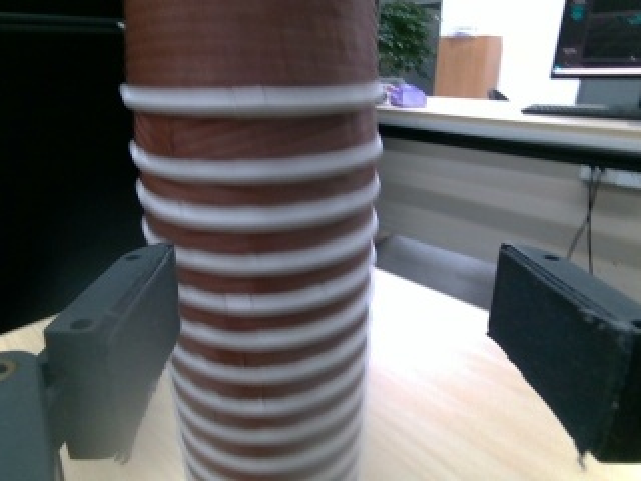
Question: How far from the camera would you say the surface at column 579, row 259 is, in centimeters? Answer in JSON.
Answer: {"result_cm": 137.2}

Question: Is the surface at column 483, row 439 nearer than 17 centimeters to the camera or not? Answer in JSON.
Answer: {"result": false}

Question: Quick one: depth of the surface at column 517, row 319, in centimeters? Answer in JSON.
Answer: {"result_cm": 9.2}

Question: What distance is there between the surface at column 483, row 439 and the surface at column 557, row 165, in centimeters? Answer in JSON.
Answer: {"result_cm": 119.6}

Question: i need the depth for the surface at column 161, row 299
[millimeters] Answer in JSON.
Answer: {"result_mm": 85}

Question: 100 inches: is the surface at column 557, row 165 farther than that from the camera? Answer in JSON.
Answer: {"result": false}

